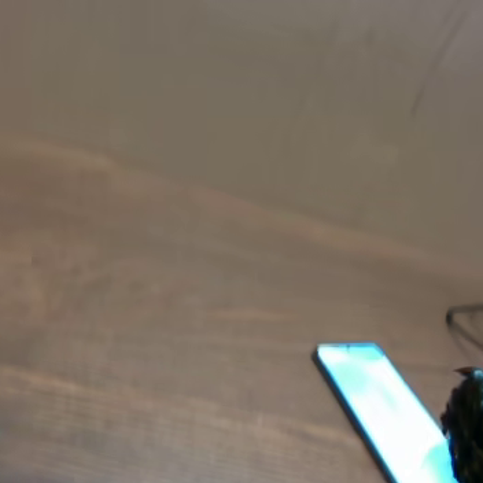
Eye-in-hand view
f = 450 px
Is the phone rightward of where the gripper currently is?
yes
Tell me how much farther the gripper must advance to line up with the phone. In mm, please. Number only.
184
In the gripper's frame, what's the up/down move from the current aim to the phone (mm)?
down by 202
